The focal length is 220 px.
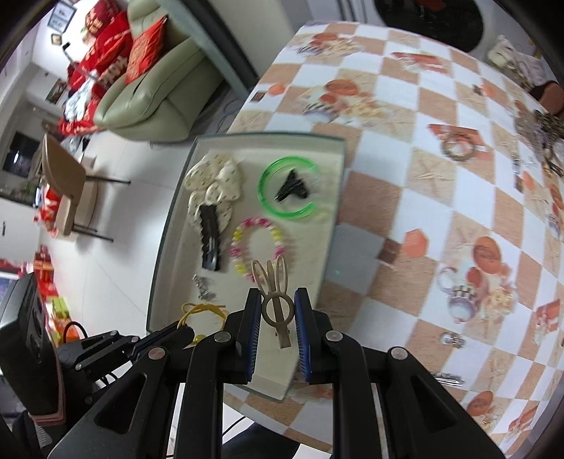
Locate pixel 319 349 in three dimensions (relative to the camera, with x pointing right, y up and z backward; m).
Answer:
(0.016, -0.041, -0.075)

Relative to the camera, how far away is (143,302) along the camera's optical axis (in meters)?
1.073

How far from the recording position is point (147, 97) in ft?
1.956

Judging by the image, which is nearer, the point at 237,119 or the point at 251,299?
the point at 251,299

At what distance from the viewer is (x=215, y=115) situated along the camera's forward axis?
110.0cm

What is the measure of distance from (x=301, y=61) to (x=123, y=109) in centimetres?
98.0

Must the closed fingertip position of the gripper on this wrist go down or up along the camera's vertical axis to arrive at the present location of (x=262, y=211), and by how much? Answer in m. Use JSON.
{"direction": "up", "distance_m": 0.072}

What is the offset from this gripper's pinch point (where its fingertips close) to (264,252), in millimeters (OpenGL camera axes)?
(-14, 24, -118)

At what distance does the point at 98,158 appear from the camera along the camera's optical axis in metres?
1.708

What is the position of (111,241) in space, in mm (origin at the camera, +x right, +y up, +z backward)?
(-1230, -4, -1277)

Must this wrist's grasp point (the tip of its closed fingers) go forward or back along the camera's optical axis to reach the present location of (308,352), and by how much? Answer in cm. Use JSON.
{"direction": "back", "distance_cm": 5.5}

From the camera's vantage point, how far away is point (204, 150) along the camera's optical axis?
0.292 meters

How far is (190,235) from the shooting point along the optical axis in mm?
289

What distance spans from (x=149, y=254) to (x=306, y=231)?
115.7cm

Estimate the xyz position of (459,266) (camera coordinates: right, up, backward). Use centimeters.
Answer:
(20.3, -2.8, -17.6)

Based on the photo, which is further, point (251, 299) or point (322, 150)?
point (322, 150)

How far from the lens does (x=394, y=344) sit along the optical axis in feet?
0.620

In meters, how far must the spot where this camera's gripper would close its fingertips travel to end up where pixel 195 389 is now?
0.083

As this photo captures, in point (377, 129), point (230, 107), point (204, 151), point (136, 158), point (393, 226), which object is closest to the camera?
point (393, 226)

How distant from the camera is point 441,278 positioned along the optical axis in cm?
18.2

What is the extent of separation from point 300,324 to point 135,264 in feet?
4.506

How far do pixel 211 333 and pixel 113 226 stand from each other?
61.70 inches

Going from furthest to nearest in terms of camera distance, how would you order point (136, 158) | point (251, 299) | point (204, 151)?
point (136, 158), point (204, 151), point (251, 299)

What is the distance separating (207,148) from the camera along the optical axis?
293mm

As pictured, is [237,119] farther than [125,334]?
No

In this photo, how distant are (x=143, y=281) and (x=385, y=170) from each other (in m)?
1.302

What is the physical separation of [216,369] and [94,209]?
2242mm
